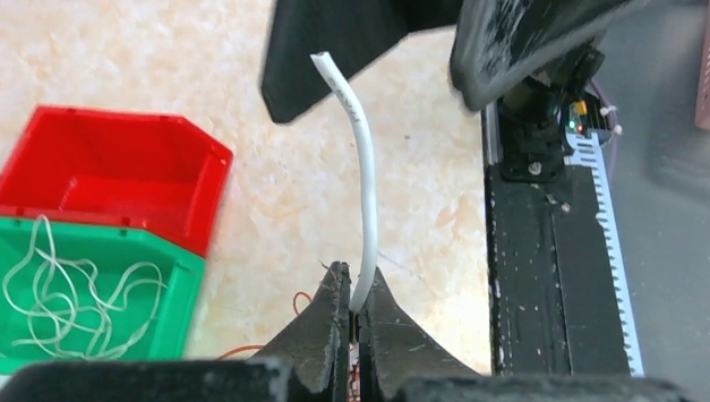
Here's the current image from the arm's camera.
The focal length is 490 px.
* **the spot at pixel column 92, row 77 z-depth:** 58.5 cm
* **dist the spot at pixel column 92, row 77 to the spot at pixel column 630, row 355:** 65.0 cm
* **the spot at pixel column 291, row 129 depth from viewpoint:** 55.7 cm
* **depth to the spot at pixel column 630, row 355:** 43.5 cm
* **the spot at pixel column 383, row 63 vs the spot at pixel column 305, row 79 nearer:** the spot at pixel column 305, row 79
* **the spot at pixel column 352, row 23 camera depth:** 15.5 cm
